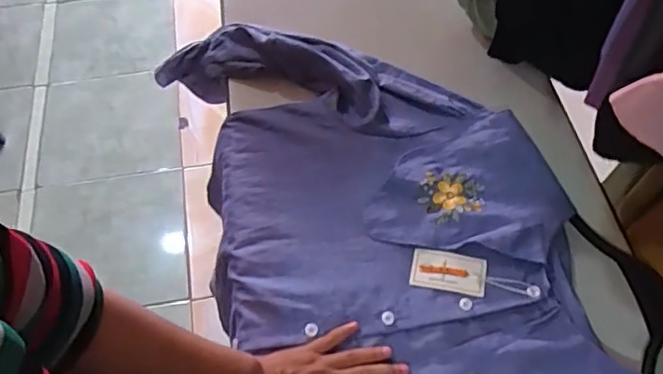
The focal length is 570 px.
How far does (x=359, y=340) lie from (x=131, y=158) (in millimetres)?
1187

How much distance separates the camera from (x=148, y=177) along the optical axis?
158.3cm

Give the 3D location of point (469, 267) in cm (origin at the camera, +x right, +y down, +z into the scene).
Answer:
(15.1, 8.9, 62.2)

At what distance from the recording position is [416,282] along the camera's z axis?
2.036 ft

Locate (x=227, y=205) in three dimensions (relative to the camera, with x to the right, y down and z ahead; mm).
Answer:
(-127, 22, 690)

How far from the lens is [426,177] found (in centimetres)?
67.9

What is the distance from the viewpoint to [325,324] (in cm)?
59.7

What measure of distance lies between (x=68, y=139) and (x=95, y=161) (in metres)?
0.103

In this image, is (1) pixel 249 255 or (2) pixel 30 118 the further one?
(2) pixel 30 118

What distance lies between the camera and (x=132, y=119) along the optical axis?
5.602 feet

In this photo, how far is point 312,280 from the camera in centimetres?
62.2

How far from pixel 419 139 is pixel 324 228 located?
172 millimetres

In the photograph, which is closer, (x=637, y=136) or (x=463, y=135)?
(x=637, y=136)

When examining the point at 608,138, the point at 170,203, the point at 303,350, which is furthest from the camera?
the point at 170,203

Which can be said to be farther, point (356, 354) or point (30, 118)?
point (30, 118)

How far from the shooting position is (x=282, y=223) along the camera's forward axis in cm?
66.4

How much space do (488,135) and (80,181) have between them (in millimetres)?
1258

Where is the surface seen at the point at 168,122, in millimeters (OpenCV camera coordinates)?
(-483, -193, 1684)

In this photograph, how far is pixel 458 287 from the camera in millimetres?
614

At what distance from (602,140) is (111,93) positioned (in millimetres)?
1579

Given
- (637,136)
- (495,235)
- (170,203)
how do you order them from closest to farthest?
(637,136) < (495,235) < (170,203)

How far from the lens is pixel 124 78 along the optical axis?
5.633 feet

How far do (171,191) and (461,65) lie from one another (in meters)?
0.972
